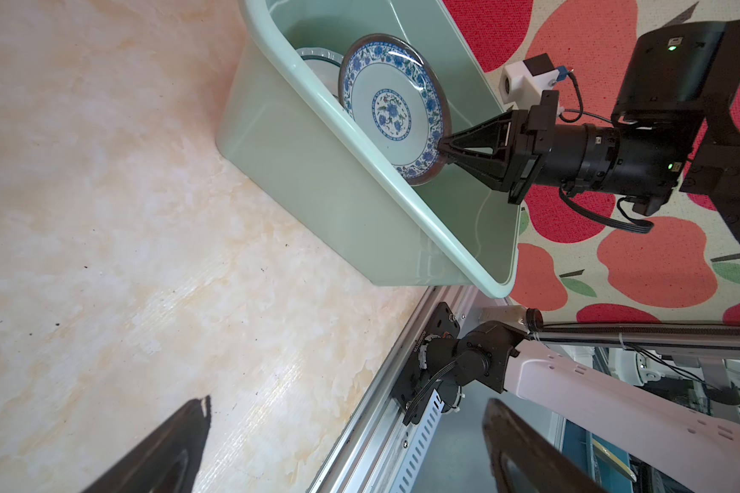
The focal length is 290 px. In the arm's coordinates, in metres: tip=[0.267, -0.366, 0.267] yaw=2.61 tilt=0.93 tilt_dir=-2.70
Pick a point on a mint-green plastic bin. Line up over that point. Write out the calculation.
Mint-green plastic bin: at (436, 232)
Spot straight below the gripper: (196, 358)
Gap right in the picture ≈ 0.146 m
Gap up in the picture ≈ 0.102 m
Picture right, in the arm's axes = (cos(yaw), sin(yaw)) = (cos(2.61), sin(2.61)) = (-0.862, 0.507)
Picture up, in the arm's axes = (-sin(yaw), cos(yaw)) = (-0.507, -0.862)
Move = gap right · picture right + gap up · picture up = 0.146 · (-0.862, 0.507) + 0.102 · (-0.507, -0.862) = (-0.178, -0.014) m
Target = tip + move = (0.267, -0.366) + (-0.178, -0.014) = (0.089, -0.380) m
Length of the move = √((-0.178)² + (-0.014)²) = 0.179 m
Lined up before the move (within 0.02 m)? 0.179 ≥ 0.02, so no
